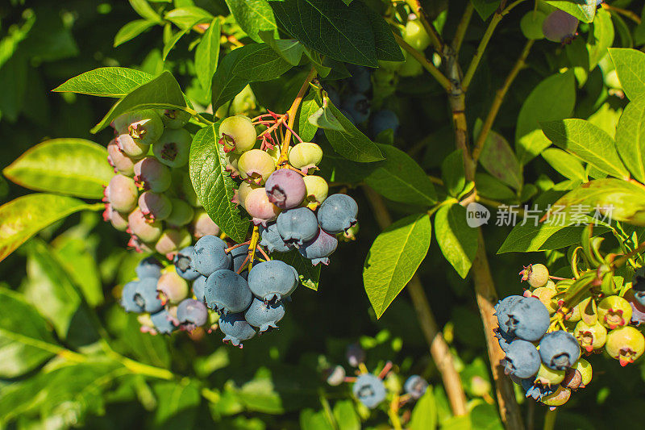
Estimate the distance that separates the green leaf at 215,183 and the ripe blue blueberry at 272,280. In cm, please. 3.6 cm
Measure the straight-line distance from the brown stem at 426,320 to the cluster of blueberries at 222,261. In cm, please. 12.2 cm
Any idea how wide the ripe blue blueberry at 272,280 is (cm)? 1.5 cm
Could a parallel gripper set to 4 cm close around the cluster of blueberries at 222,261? nope
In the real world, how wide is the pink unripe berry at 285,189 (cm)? 1.2 cm
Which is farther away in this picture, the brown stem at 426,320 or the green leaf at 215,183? the brown stem
